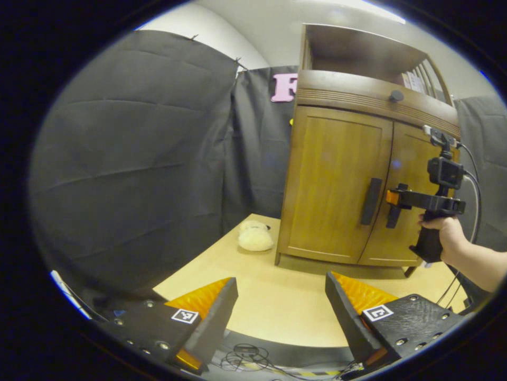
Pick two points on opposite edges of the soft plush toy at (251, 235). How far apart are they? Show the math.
True span ≈ 13.3 cm
Edges: (239, 235), (270, 235)
Span in pixels = 270 − 239 = 31 px
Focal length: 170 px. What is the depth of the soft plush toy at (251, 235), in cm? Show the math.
Depth = focal length × true span ÷ span in pixels = 170 × 13.3 ÷ 31 = 72.9 cm
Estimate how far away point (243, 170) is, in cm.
140.6
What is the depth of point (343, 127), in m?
0.417
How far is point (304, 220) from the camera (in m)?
0.515
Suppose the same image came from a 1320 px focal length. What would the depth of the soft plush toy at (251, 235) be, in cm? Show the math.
Depth = focal length × true span ÷ span in pixels = 1320 × 13.3 ÷ 31 = 566.3 cm
